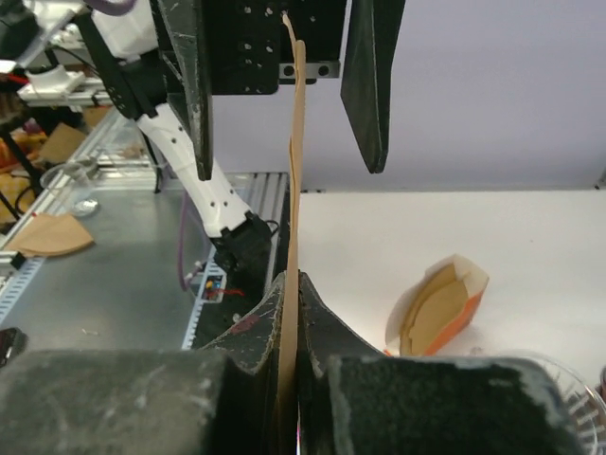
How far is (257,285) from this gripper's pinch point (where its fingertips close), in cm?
51.9

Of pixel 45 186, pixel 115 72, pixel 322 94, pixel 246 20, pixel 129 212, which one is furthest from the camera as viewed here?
pixel 45 186

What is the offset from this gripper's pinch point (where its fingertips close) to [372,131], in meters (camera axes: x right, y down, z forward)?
(0.033, -0.062, 0.008)

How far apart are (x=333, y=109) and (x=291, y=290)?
0.703 meters

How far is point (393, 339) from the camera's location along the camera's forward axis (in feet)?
1.830

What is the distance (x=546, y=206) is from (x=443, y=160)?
0.226 meters

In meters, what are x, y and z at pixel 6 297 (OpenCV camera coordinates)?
(-0.552, 0.123, 0.682)

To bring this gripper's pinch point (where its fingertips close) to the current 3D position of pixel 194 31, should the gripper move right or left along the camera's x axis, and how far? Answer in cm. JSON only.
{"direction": "left", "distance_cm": 3.8}

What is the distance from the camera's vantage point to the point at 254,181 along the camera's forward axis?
869mm

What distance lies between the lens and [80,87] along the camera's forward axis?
1228mm

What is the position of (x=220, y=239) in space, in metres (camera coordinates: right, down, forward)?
(-0.124, 0.013, 0.556)

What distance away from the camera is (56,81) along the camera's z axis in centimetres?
118.9

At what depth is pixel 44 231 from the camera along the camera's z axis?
78.0 centimetres

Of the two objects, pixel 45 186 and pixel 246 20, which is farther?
pixel 45 186

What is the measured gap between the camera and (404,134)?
31.10 inches

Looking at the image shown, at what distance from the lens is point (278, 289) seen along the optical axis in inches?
4.81

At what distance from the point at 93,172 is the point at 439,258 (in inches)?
33.00

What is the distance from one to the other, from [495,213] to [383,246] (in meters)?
0.249

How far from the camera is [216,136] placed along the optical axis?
82.7 centimetres

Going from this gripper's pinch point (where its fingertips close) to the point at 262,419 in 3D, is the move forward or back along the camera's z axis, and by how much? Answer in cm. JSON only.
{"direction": "back", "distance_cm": 9.5}

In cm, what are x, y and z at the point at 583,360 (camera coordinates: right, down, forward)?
(40.8, 18.9, 53.3)

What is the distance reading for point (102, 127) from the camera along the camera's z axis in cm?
108.2

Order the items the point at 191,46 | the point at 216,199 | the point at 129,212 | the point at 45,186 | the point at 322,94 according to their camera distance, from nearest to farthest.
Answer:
the point at 191,46
the point at 216,199
the point at 322,94
the point at 129,212
the point at 45,186

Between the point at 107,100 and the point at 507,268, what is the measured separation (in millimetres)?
1223

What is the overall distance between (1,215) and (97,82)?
1.128 m

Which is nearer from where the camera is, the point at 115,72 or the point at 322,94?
the point at 115,72

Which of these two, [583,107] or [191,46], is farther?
[583,107]
